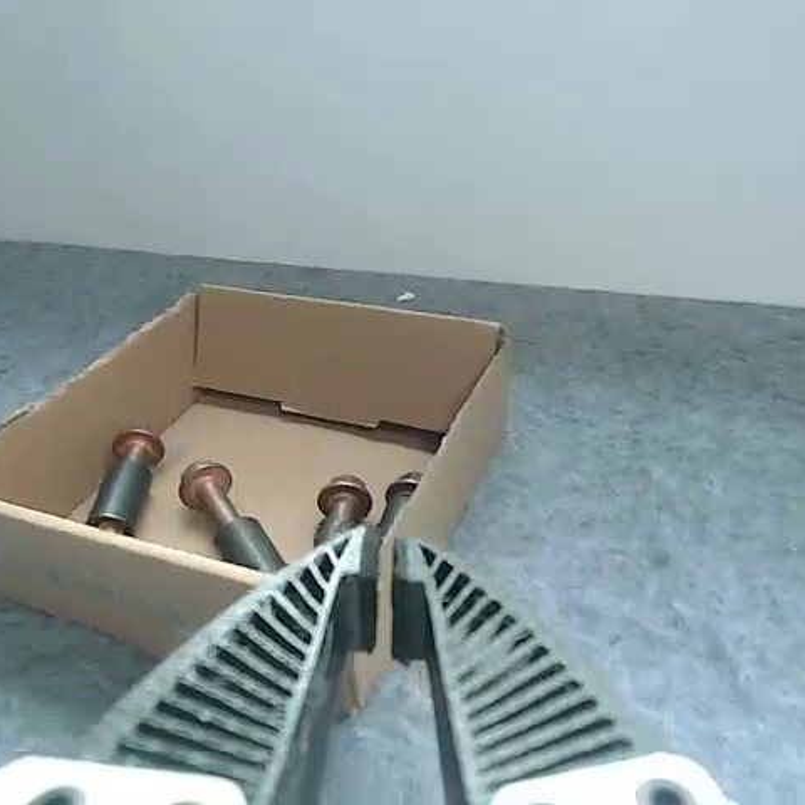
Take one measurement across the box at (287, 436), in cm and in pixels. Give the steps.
True span ≈ 18.9 cm
Opposite edges: (26, 603), (470, 320)
Apparent span = √((470 - 26)² + (603 - 320)²) = 527 px
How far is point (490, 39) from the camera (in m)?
0.388
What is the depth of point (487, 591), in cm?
10.6
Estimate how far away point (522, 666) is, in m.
0.093
